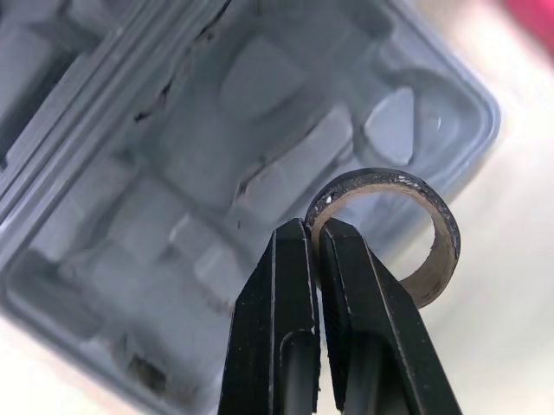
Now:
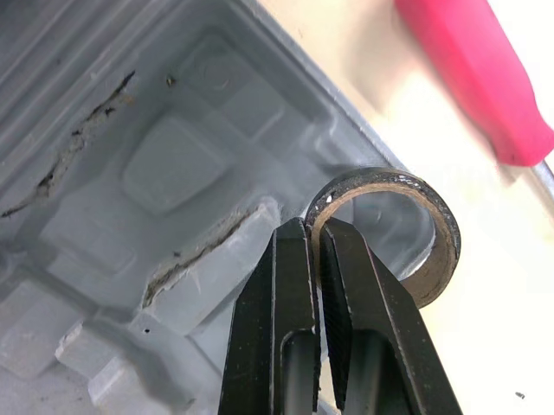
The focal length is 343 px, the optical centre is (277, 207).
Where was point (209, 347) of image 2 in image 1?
hidden
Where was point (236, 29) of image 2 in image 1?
out of view
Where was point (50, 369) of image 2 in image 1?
[167, 252]
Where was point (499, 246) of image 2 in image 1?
out of view
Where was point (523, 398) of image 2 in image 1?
out of view
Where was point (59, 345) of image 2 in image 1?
[174, 230]
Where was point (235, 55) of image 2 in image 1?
out of view
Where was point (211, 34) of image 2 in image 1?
out of view
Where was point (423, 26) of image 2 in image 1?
out of view
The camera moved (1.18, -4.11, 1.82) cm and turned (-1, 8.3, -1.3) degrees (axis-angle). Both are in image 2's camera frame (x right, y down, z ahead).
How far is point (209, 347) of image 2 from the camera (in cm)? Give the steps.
In image 1: hidden, so can't triangulate
Depth ≈ 12.4 cm
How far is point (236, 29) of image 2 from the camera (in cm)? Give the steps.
In image 1: out of view, so can't triangulate
Depth ≈ 9.9 cm
